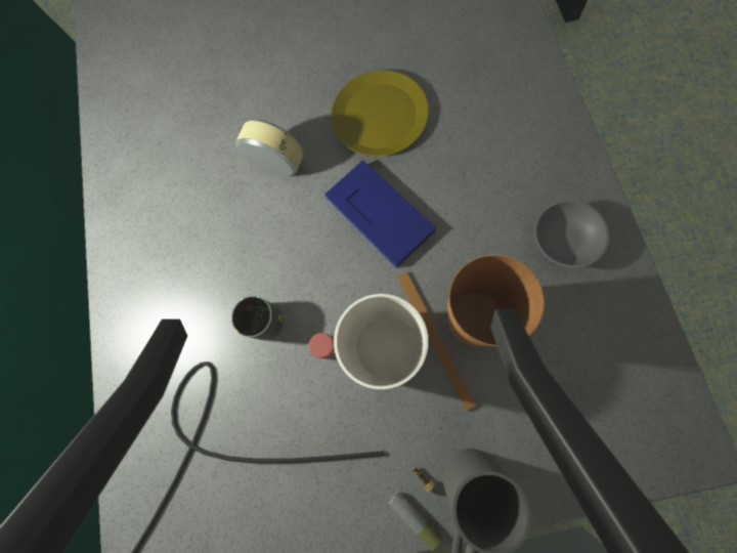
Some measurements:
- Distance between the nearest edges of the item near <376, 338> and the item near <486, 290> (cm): 3 cm
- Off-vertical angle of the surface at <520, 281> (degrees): 4°
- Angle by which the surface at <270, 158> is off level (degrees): 90°
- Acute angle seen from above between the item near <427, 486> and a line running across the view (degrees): 46°
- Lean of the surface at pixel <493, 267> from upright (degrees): 4°
